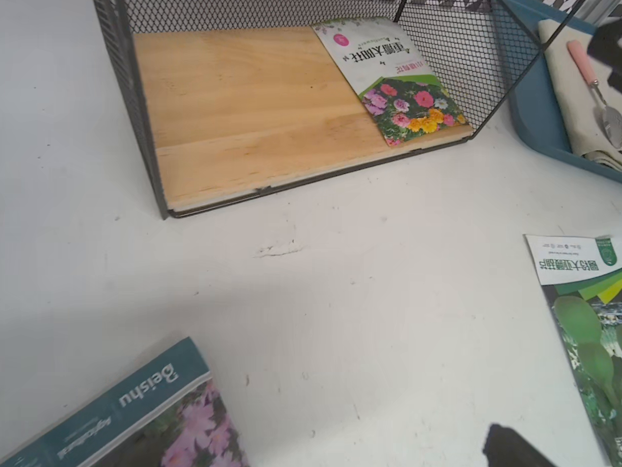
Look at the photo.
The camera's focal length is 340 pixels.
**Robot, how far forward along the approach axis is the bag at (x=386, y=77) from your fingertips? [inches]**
12.0 in.

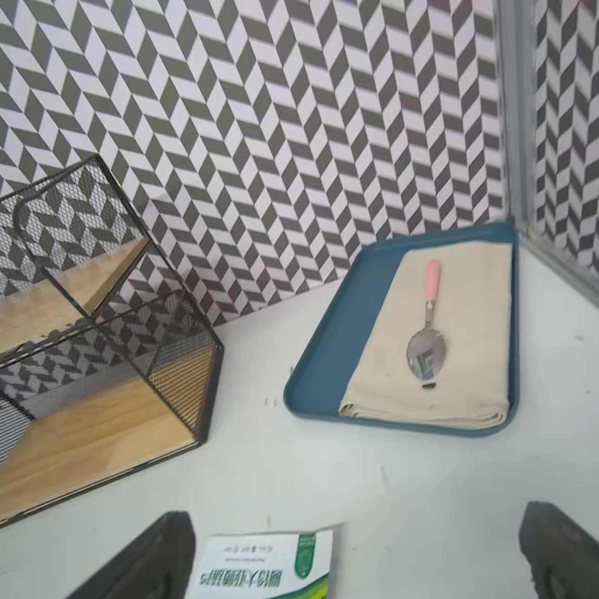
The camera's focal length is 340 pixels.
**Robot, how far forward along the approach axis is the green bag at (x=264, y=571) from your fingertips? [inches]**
3.1 in.

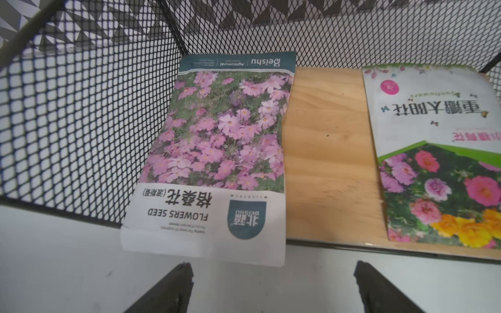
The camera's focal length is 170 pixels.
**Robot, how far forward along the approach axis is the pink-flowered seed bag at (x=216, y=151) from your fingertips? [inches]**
3.1 in.

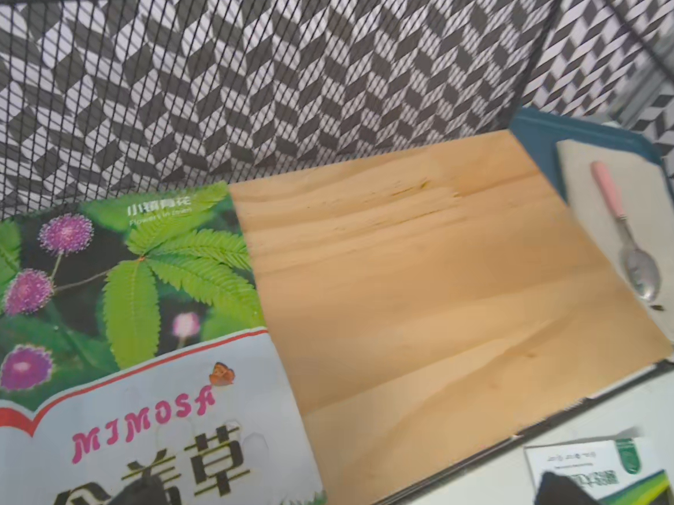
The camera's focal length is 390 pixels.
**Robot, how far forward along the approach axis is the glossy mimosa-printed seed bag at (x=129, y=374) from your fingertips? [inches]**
1.9 in.

